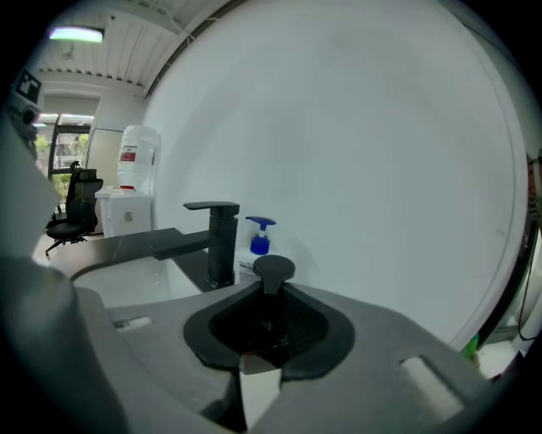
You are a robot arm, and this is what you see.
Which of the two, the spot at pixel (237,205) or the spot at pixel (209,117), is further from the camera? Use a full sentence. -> Comparing how far the spot at pixel (237,205) and the spot at pixel (209,117) are from the camera, the farther is the spot at pixel (209,117).
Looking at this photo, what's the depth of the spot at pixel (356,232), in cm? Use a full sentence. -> The spot at pixel (356,232) lies at roughly 18.2 centimeters from the camera.
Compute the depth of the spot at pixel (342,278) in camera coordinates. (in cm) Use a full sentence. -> Seen from the camera, the spot at pixel (342,278) lies at a depth of 19.7 centimeters.
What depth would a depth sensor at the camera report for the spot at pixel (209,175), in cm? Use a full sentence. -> The spot at pixel (209,175) appears at a camera distance of 34.3 centimeters.
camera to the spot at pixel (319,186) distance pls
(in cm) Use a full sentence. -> The range from the camera to the spot at pixel (319,186) is 20.3 centimeters.
